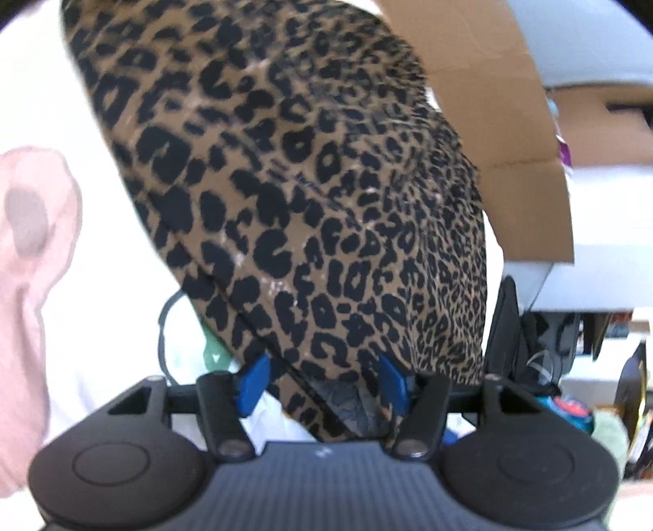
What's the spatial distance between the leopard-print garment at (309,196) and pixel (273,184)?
Approx. 32 mm
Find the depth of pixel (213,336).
Approx. 162 mm
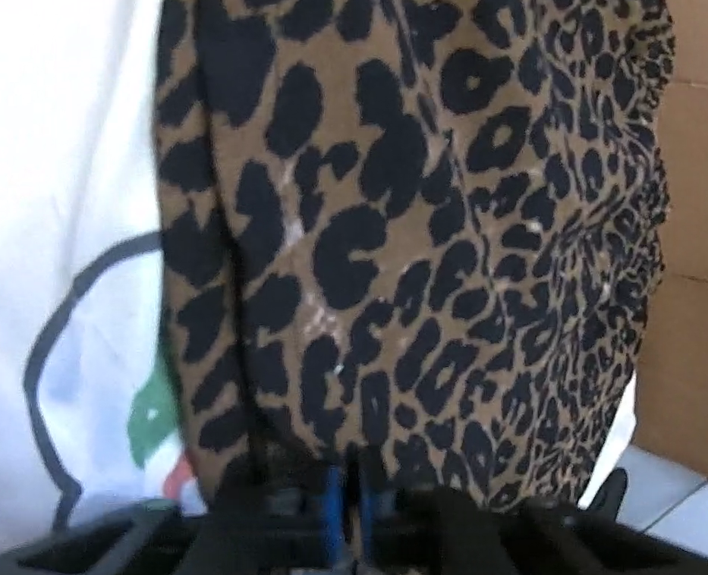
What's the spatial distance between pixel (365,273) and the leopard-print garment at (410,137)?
Approx. 43 mm
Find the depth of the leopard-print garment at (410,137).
Approx. 158 mm
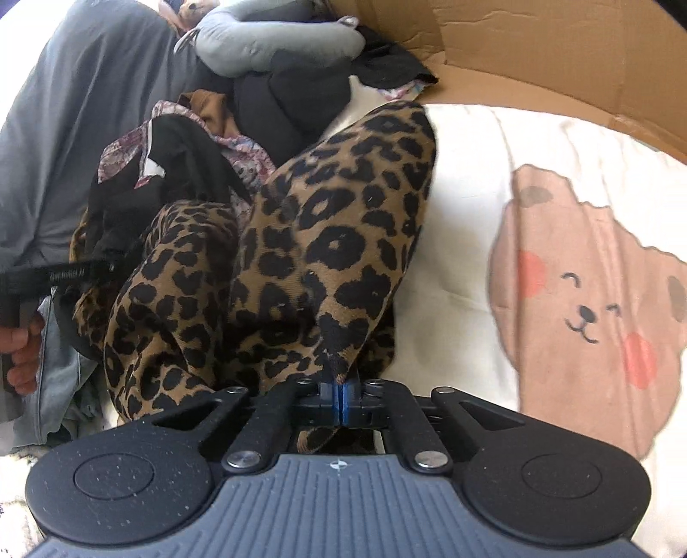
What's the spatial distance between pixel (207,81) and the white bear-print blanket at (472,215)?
Approx. 471 mm
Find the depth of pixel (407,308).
Approx. 249 mm
